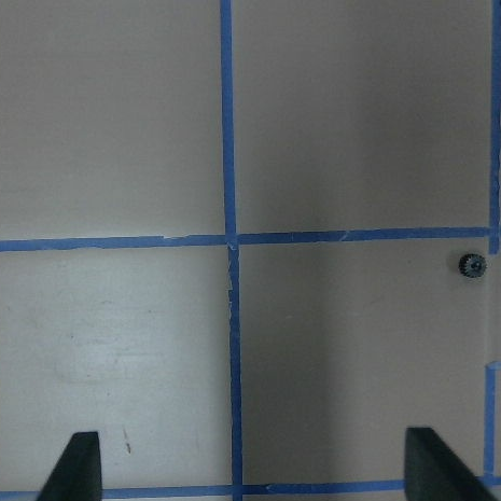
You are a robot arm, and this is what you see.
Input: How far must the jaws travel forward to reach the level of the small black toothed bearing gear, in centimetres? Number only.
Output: 31
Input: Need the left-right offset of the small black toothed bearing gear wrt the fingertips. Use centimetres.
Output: right 23
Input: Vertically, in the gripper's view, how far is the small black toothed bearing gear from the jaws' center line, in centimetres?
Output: up 2
